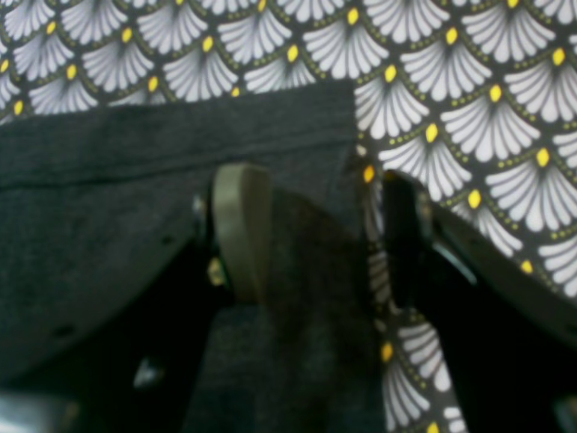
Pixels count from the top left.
> For this photo, is the spot at pixel column 334, row 391 or the spot at pixel column 160, row 53 closer to the camera? Answer in a sentence.
That's the spot at pixel column 334, row 391.
> What's the 3D distance the spot at pixel column 125, row 185 to the spot at pixel column 309, row 250? Roughly is fine. Tell me briefly.
Straight line: 8 centimetres.
> The spot at pixel column 319, row 236 — depth? Roughly is fine. Tell me briefly.
Looks like 11 centimetres.
> Depth of the spot at pixel column 125, row 185 from the viewer? Roughly is fine. Tell me briefly.
Around 13 centimetres.
> Guess how far the spot at pixel column 309, row 250 is from the lens. Roughly is fine. Answer in a sentence.
I'd estimate 11 centimetres.
> From the camera's point of view, which is nearer: the spot at pixel column 254, row 402 or the spot at pixel column 116, row 211? Answer in a sentence.
The spot at pixel column 254, row 402 sits closer.
> Roughly how far is the spot at pixel column 319, row 236 from the spot at pixel column 334, row 391 in the actual scene? Roughly is fine. Answer in a sentence.
I get 5 centimetres.
